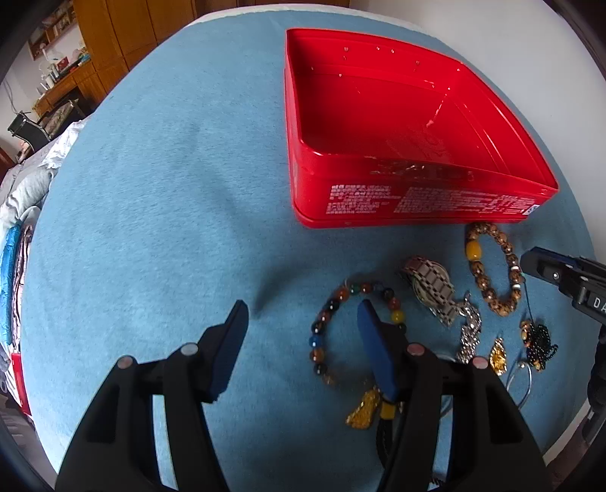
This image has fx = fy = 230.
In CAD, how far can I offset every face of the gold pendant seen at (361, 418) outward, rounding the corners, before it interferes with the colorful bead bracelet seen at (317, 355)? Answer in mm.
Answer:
18 mm
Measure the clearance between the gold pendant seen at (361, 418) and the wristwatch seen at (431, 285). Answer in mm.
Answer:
57 mm
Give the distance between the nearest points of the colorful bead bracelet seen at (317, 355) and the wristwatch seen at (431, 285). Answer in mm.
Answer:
12 mm
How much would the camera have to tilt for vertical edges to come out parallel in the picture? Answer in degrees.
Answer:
67°
